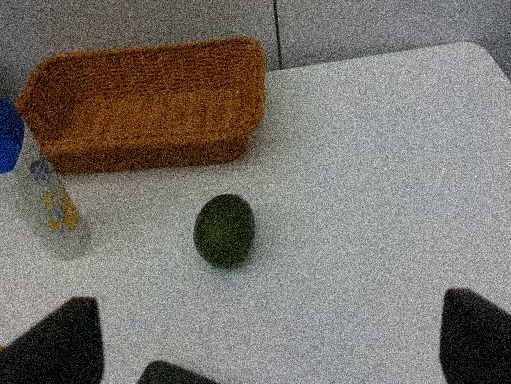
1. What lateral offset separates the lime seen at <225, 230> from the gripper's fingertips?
Left by 2.2 centimeters.
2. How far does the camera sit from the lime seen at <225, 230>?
43.0 centimeters.
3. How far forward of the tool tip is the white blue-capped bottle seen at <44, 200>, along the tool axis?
29.3 centimeters.
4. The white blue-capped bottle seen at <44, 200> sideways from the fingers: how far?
Left by 17.7 centimeters.
